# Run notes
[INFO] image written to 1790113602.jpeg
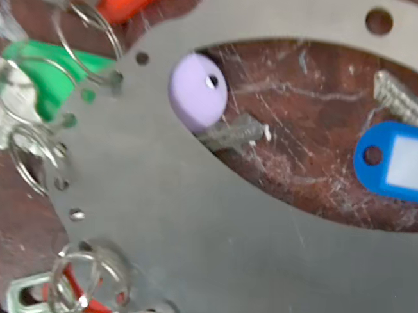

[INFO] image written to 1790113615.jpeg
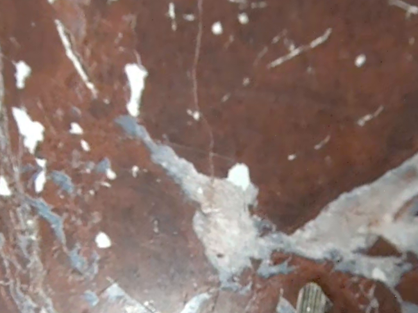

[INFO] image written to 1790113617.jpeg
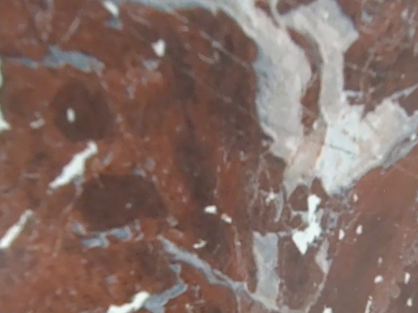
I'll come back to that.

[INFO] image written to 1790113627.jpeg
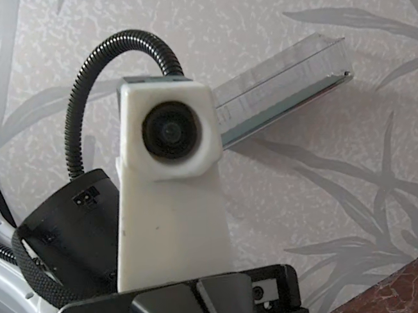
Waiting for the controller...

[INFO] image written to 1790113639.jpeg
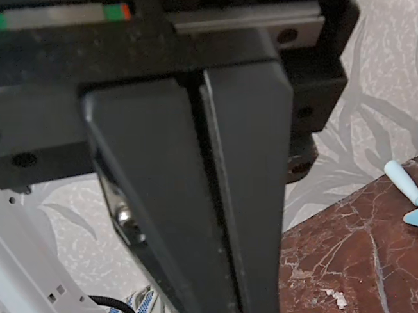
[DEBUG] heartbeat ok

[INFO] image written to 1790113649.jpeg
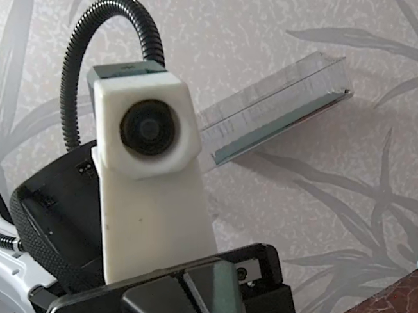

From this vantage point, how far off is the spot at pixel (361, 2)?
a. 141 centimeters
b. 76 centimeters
b
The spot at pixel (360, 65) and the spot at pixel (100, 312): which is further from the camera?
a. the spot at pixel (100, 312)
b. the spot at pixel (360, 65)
b
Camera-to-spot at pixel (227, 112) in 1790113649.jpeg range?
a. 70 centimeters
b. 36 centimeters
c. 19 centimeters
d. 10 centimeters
a
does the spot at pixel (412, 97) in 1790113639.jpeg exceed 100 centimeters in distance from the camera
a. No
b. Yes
a
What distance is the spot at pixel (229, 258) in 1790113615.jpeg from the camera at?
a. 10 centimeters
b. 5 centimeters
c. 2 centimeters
a
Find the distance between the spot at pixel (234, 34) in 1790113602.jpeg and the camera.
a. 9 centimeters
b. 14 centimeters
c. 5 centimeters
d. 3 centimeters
b
